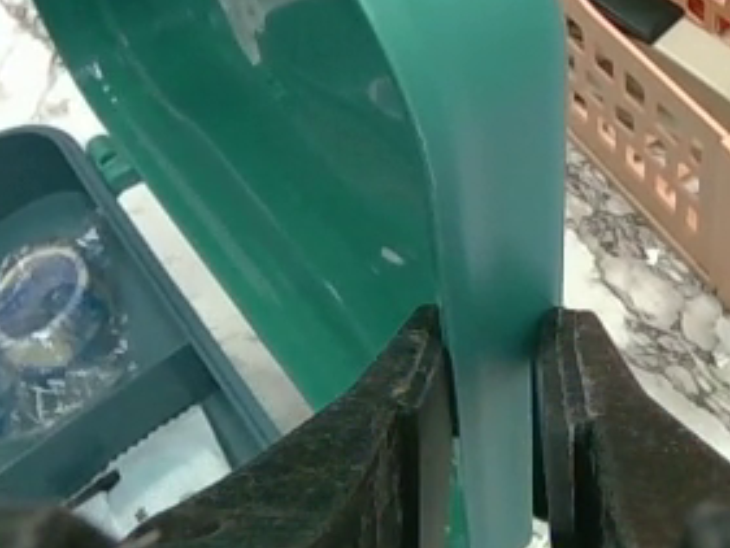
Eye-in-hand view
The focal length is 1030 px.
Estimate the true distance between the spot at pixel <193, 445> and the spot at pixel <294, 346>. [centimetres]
approx. 5.5 centimeters
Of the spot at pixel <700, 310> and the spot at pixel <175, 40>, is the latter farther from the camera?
no
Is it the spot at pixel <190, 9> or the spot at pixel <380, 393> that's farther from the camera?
the spot at pixel <190, 9>
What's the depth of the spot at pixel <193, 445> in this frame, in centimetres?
approx. 28.2 centimeters
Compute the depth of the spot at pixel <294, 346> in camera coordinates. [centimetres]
approx. 24.4 centimeters
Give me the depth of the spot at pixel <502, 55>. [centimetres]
approx. 11.0 centimeters
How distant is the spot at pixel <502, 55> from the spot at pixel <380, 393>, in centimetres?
approx. 3.8 centimeters
